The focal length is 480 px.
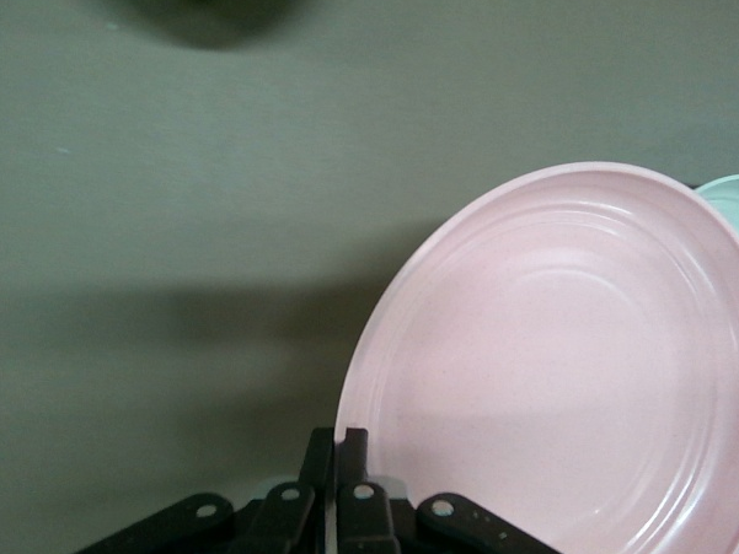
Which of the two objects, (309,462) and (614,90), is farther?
(614,90)

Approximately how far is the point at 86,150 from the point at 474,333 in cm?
19.1

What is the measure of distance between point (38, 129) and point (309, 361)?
0.167 m

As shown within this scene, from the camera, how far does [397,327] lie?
0.503 ft

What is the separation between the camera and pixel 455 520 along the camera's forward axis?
10.5cm

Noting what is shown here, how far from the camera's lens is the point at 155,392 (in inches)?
9.30

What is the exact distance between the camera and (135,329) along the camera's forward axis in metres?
0.231

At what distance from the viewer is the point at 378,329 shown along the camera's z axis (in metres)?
0.149

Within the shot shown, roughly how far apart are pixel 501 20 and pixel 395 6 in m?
0.063

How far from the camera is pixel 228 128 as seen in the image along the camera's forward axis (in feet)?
0.764

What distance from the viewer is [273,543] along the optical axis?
91mm

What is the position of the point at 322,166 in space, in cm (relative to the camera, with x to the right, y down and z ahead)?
(-2.4, -5.8, 24.8)

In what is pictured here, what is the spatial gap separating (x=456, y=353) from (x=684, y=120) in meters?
0.261

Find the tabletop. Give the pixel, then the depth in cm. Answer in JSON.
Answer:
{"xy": [156, 222], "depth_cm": 22.9}

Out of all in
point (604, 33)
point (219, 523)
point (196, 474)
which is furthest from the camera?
point (604, 33)

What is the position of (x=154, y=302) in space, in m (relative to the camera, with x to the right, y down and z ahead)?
(-0.105, 0.013, 0.232)

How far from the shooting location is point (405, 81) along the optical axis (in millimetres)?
255

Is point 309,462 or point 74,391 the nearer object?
point 309,462
